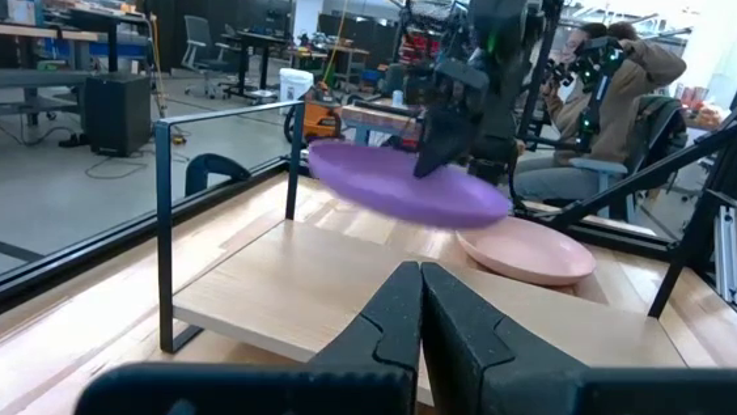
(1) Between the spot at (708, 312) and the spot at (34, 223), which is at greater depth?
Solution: spot at (34, 223)
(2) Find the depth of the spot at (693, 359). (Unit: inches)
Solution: 17.3
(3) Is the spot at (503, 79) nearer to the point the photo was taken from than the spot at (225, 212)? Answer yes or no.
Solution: yes
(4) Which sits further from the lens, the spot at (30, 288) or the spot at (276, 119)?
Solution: spot at (276, 119)
